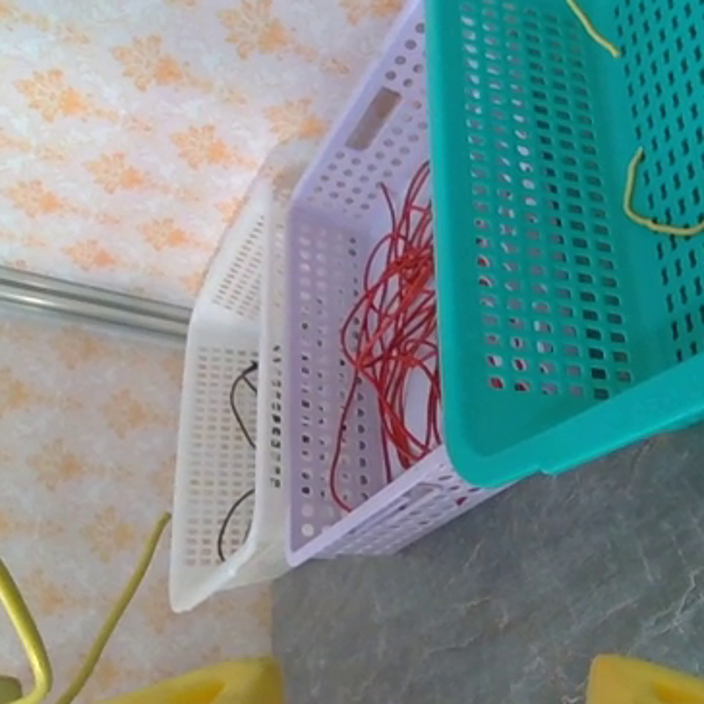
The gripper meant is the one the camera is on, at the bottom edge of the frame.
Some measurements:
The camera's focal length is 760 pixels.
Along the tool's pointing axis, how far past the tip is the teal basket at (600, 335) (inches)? 11.0 in.
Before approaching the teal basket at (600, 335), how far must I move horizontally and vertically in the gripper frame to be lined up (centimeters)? Right by 8.1 cm; down by 5.8 cm.
